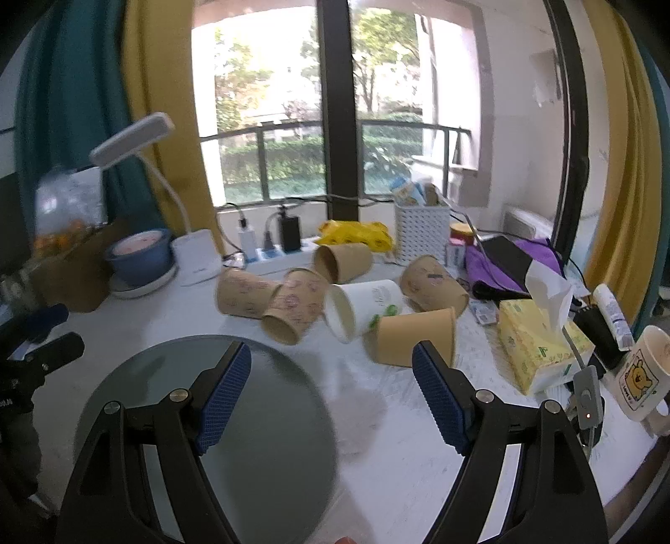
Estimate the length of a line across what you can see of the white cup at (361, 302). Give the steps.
Actual span ≈ 10.6 cm
Endpoints: (324, 321), (398, 285)
Apparent span = √((398 - 324)² + (321 - 285)²) = 82 px
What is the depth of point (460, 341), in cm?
28.4
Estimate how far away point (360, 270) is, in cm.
42.2
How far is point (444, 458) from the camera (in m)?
0.164
